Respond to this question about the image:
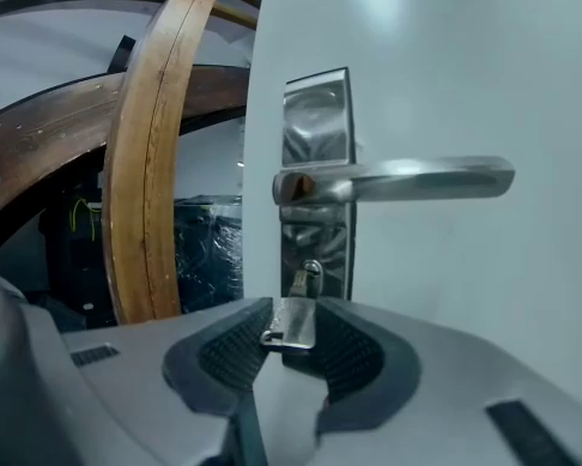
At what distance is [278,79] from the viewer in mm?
159

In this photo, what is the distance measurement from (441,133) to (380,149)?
5.1 centimetres

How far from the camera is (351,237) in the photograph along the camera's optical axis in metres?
0.142

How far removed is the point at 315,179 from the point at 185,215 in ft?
2.905

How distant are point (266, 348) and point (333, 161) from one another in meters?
0.141

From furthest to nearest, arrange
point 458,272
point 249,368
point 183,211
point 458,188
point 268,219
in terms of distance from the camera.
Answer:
point 183,211
point 268,219
point 458,272
point 249,368
point 458,188

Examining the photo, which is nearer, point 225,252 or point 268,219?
point 268,219

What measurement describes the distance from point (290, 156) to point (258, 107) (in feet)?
0.272

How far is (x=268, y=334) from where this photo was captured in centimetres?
10.0

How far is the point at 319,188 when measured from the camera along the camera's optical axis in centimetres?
9.6

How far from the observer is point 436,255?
115 mm

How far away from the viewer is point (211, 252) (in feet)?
2.683

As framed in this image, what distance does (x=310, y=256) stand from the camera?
159 millimetres

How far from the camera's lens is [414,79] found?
3.91 inches

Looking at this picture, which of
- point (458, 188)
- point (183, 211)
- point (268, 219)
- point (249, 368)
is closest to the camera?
point (458, 188)

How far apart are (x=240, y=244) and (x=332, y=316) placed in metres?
0.768

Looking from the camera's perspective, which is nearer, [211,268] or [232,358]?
[232,358]

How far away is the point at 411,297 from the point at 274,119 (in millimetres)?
210

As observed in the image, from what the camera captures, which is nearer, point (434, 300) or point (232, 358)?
point (232, 358)

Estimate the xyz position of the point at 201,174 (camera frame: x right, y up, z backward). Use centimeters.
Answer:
(-86.9, 54.8, -159.0)

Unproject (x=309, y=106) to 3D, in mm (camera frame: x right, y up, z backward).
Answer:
(17, 118, -143)

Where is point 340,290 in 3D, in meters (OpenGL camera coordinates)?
(0.041, -0.049, -0.148)

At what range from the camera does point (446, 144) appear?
10.0 cm
